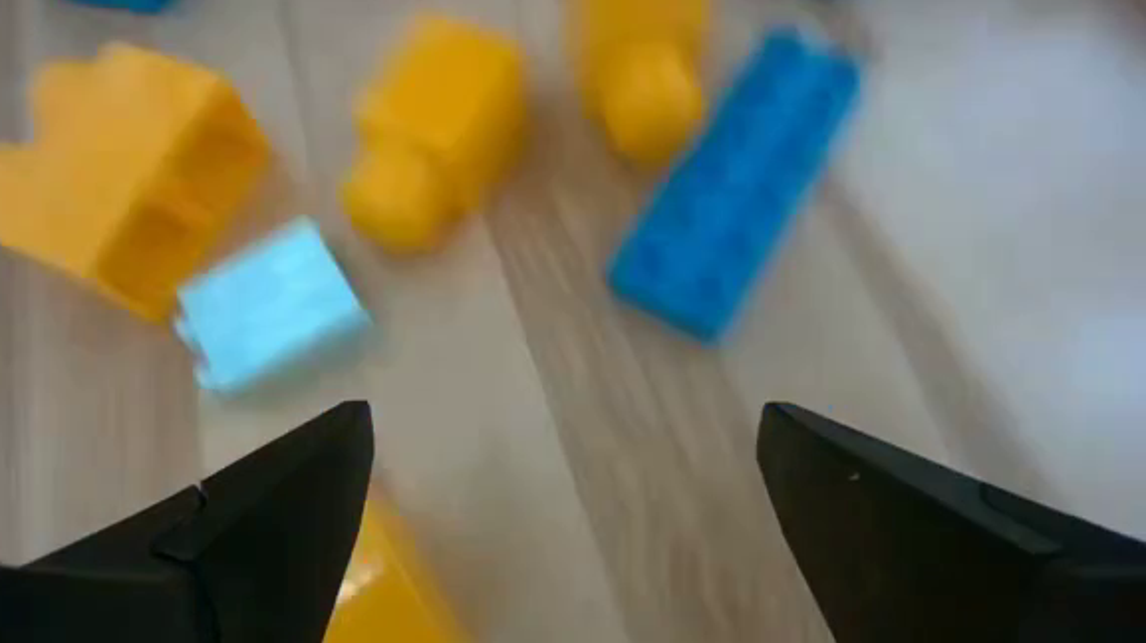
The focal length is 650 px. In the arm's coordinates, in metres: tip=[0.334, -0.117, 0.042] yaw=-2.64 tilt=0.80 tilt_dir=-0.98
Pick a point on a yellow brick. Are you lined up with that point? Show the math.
Yellow brick: at (110, 199)
Spot straight below the gripper: (576, 495)
Gap right in the picture ≈ -0.113 m
Gap up in the picture ≈ 0.066 m
Picture right, in the arm's axes = (cos(yaw), sin(yaw)) = (cos(-2.64), sin(-2.64)) = (-0.877, -0.481)
Picture up, in the arm's axes = (-sin(yaw), cos(yaw)) = (0.481, -0.877)
Move = gap right × picture right + gap up × picture up = -0.113 × (-0.877, -0.481) + 0.066 × (0.481, -0.877) = (0.131, -0.004) m
Goal = tip + move = (0.334, -0.117) + (0.131, -0.004) = (0.465, -0.121) m
Distance to move = √(0.131² + (-0.004)²) = 0.131 m
Lined up (within 0.02 m)? 0.131 ≥ 0.02, so no
